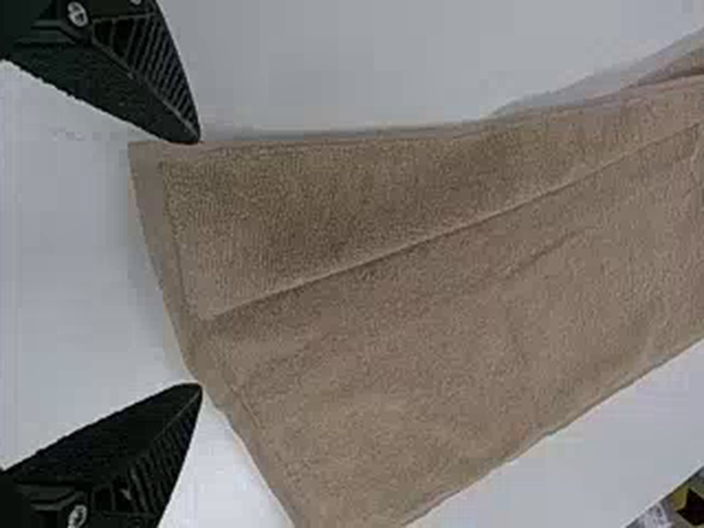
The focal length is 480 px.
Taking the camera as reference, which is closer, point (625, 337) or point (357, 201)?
point (357, 201)

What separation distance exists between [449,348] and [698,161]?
0.250 metres

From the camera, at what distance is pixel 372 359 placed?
1.004 ft

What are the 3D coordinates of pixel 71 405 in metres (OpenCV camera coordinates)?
(-0.149, 0.076, 0.266)

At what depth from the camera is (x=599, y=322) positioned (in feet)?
1.187

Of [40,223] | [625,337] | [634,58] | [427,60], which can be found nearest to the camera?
[40,223]

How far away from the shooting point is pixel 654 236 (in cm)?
35.9

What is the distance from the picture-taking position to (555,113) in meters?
0.302

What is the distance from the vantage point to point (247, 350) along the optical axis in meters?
0.284

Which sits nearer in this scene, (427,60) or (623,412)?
(427,60)

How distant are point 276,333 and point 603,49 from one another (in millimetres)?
279

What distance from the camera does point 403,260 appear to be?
11.70 inches

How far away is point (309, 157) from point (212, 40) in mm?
73

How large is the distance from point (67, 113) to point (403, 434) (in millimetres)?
271

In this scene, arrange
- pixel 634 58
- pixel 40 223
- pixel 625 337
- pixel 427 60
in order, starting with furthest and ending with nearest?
1. pixel 625 337
2. pixel 634 58
3. pixel 427 60
4. pixel 40 223

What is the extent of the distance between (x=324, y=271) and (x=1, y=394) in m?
0.175

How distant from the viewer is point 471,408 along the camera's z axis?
343 mm

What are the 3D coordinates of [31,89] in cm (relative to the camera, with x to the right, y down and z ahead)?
(-14.1, -7.8, 22.2)

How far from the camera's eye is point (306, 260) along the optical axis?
0.281 m

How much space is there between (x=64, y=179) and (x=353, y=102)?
148 millimetres

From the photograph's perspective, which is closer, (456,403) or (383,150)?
(383,150)

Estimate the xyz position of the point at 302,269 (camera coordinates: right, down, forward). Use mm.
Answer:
(-28, 3, 281)

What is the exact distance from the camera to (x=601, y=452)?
414 mm
